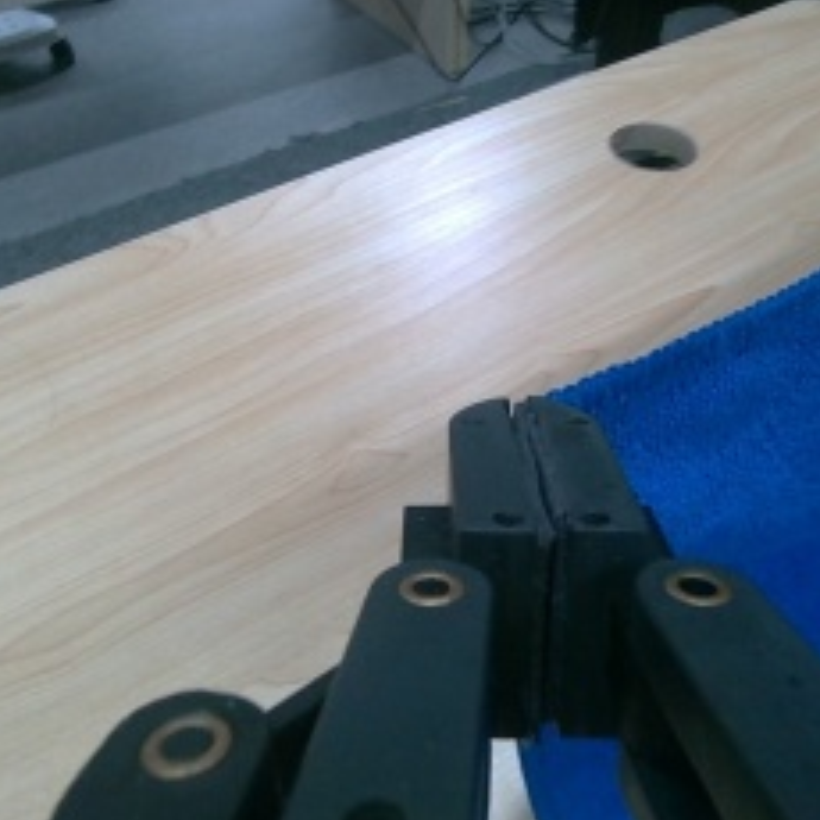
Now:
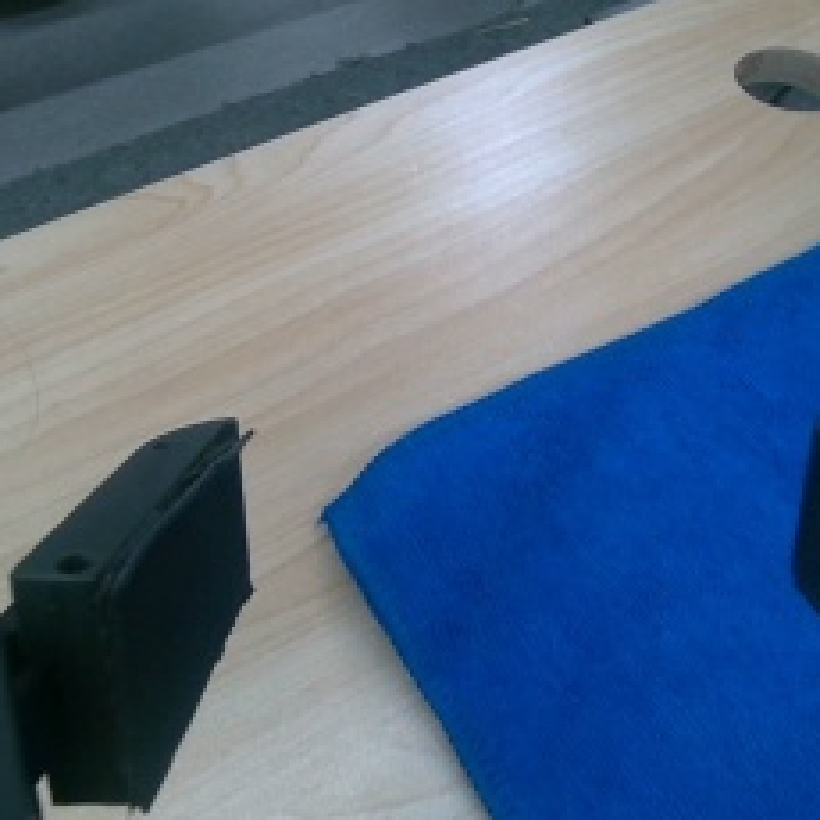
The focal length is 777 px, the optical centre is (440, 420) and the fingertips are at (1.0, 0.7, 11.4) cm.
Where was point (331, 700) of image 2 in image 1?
[295, 604]
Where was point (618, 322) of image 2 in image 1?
[514, 332]
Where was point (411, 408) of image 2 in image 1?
[351, 398]
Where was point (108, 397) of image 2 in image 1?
[112, 398]
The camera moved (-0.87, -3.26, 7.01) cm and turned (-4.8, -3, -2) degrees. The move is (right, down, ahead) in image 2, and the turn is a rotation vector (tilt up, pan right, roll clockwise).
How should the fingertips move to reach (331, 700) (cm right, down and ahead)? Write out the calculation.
Same point in image 1: (295, 604)
Lens distortion: small
Corrected for the turn = (295, 604) rotated by (4.8, 3, 2) degrees = (334, 531)
Parallax in y = 531 - 700 = -169 px
Pixels from centre = 531 - 420 = 111 px
Depth = (focal length * move down - pixels from centre * move ahead) / parallax = (777 * (-3.26) - 111 * 7.01) / (-169) = (-2533.02 - 778.11) / (-169) = -3311.13 / (-169) = 19.6 cm
Right of the camera = (x - centre x) * depth / focal length = (331 - 440) * 19.6 / 777 = -2.7 cm
Down from the camera = (y - centre y) * depth / focal length = (700 - 420) * 19.6 / 777 = 7.1 cm
From the fingertips = (right, down, depth) - fingertips = (-2.7, 7.1, 19.6) - (1.0, 0.7, 11.4) = (-3.7, 6.4, 8.2) cm
Between the fingers? no
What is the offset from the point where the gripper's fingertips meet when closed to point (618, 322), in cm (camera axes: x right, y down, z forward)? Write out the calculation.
Same point in image 1: (514, 332)
Lens distortion: small
Corrected for the turn = (514, 332) rotated by (4.8, 3, 2) degrees = (561, 268)
Parallax in x = 561 - 618 = -57 px
Pixels from centre = 561 - 440 = 121 px
Depth = (focal length * move right - pixels from centre * move ahead) / parallax = (777 * (-0.87) - 121 * 7.01) / (-57) = (-675.99 - 848.21) / (-57) = -1524.2 / (-57) = 26.7 cm
Right of the camera = (x - centre x) * depth / focal length = (618 - 440) * 26.7 / 777 = 6.1 cm
Down from the camera = (y - centre y) * depth / focal length = (322 - 420) * 26.7 / 777 = -3.4 cm
From the fingertips = (right, down, depth) - fingertips = (6.1, -3.4, 26.7) - (1.0, 0.7, 11.4) = (5.1, -4.1, 15.3) cm
Between the fingers? no
